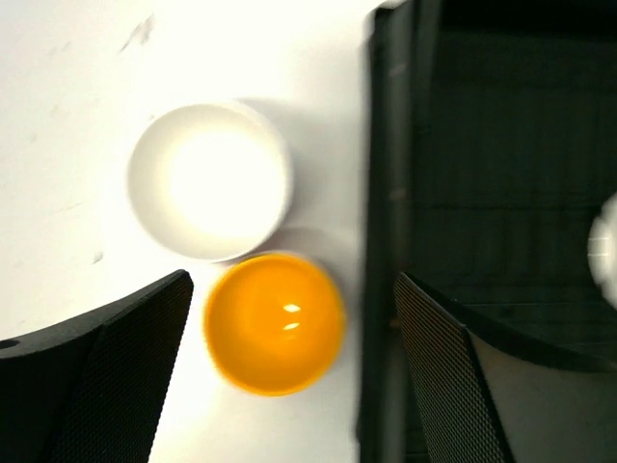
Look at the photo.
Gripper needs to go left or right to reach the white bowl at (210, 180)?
Left!
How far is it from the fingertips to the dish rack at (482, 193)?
roughly 0.275 m
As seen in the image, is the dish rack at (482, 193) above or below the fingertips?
In the image, the dish rack at (482, 193) is above the fingertips.
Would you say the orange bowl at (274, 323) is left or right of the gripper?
Left, that's it.
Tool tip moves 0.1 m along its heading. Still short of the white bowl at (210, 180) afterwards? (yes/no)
yes
